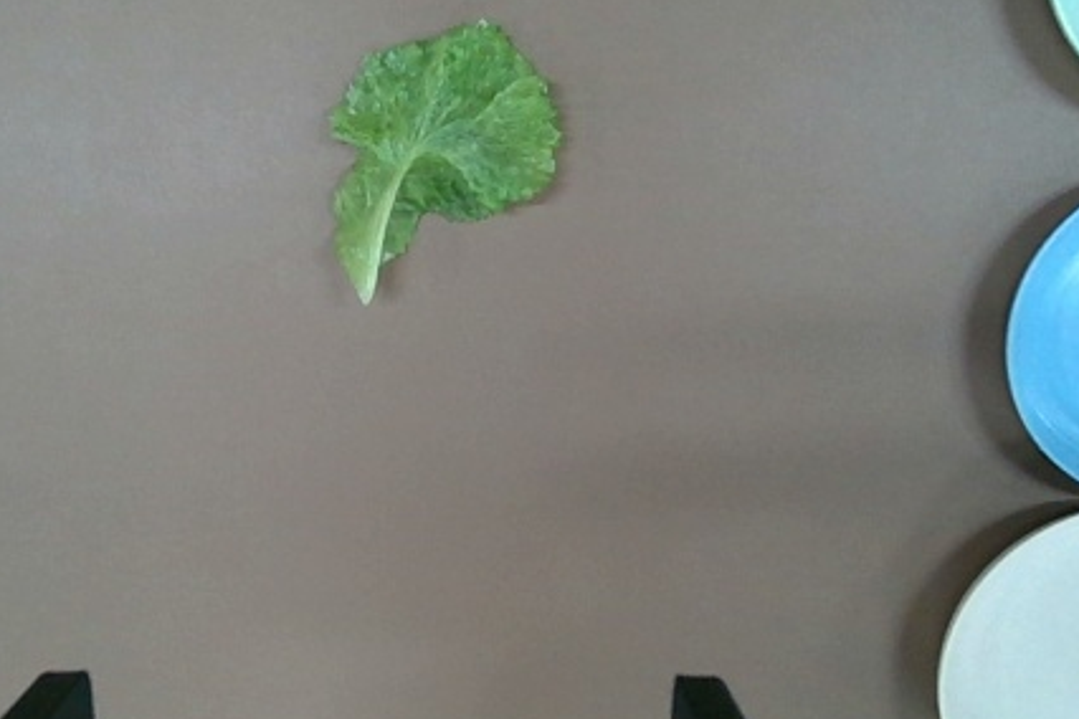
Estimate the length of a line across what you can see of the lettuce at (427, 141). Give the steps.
Actual span ≈ 13.9 cm
Edge pixels: (334, 200), (535, 73)
Apparent span = √((535 - 334)² + (200 - 73)²) = 238 px
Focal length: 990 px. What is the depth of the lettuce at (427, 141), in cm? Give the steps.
Depth = focal length × actual span / apparent span = 990 × 13.9 / 238 = 57.8 cm
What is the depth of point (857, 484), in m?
0.61
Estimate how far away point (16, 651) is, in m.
0.64
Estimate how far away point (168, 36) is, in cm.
57.9
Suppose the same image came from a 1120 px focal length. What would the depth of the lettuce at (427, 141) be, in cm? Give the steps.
Depth = focal length × actual span / apparent span = 1120 × 13.9 / 238 = 65.4 cm
